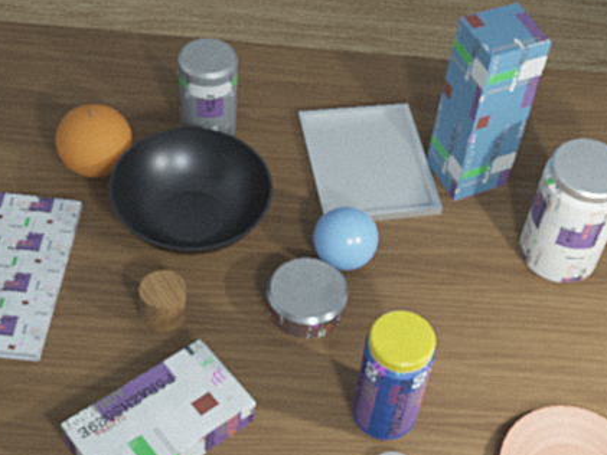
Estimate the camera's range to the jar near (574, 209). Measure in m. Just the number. 1.13
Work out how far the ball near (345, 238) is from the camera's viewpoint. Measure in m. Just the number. 1.17
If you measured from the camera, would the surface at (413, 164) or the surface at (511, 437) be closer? surface at (511, 437)
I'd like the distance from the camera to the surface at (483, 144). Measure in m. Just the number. 1.23
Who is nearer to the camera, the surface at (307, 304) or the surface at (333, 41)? surface at (307, 304)
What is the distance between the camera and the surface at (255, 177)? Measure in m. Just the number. 1.25
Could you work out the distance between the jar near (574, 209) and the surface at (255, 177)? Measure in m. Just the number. 0.36
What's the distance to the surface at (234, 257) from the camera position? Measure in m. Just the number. 1.22
